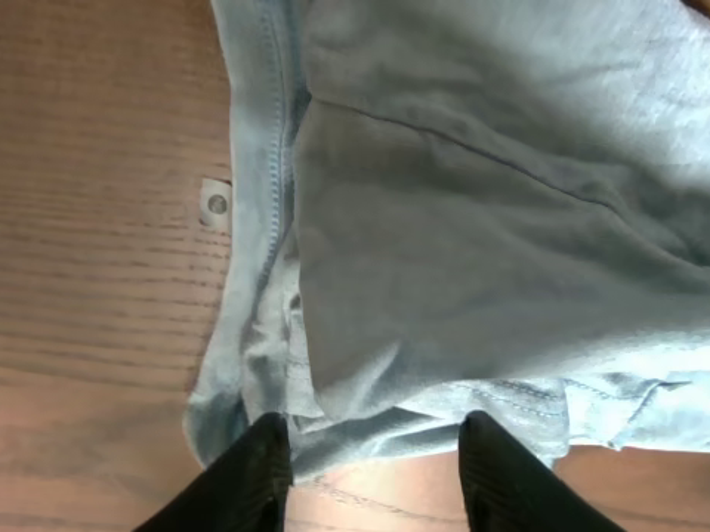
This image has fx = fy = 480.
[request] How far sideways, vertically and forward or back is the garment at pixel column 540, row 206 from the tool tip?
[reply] right: 5.6 cm; up: 2.0 cm; forward: 8.2 cm
